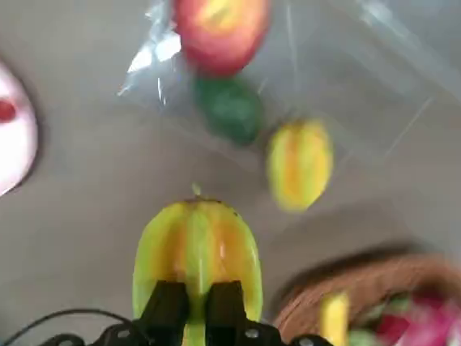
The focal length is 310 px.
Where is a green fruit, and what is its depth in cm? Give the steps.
Position in the image: (231, 107)
Opposite edges: (201, 108), (262, 113)
Apparent span = sqrt((262 - 201)^2 + (113 - 108)^2) = 61 px
Physical span: about 6.5 cm
Distance = focal length * physical span / apparent span = 310 * 6.5 / 61 = 33.0 cm
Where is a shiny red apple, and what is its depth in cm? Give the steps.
Position in the image: (220, 32)
Opposite edges: (181, 38), (262, 38)
Apparent span = 262 - 181 = 81 px
Physical span: about 6.0 cm
Distance = focal length * physical span / apparent span = 310 * 6.0 / 81 = 23.0 cm
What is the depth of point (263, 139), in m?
0.419
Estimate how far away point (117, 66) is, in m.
0.367
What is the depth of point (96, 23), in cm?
34.7
